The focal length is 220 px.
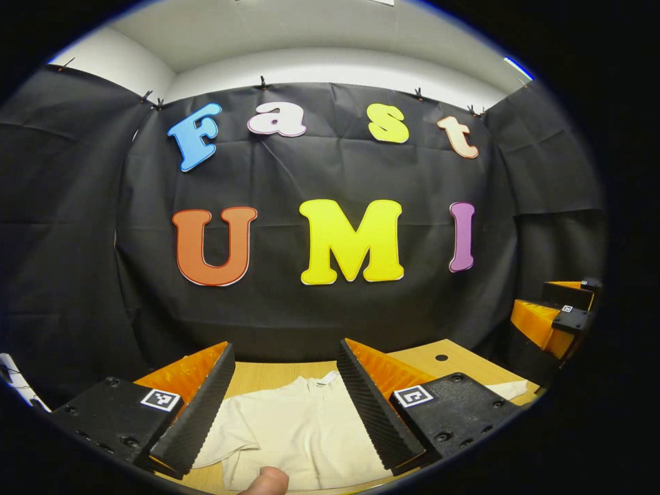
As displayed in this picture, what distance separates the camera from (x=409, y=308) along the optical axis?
755 millimetres

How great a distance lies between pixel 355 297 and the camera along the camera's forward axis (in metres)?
0.723

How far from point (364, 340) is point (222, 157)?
92.6 cm

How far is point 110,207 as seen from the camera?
1.626 feet

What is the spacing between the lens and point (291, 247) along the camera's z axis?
689 millimetres

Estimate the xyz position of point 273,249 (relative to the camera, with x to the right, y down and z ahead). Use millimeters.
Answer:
(-180, 9, 681)

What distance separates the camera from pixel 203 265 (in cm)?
64.5

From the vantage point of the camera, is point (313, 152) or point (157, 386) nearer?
point (157, 386)

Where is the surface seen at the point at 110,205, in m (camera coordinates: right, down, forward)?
(-0.804, -0.195, 0.494)

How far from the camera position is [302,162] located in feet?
2.344

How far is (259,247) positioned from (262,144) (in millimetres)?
437

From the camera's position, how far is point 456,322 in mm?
813

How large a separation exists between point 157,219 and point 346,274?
2.327ft

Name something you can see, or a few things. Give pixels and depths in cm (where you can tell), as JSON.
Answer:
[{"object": "garment", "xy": [296, 433]}, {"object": "wooden desk", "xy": [269, 375], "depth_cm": 59.4}]

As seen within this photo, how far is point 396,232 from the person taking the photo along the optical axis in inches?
29.60

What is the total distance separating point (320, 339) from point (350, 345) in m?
0.635

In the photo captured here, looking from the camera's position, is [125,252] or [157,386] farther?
[125,252]
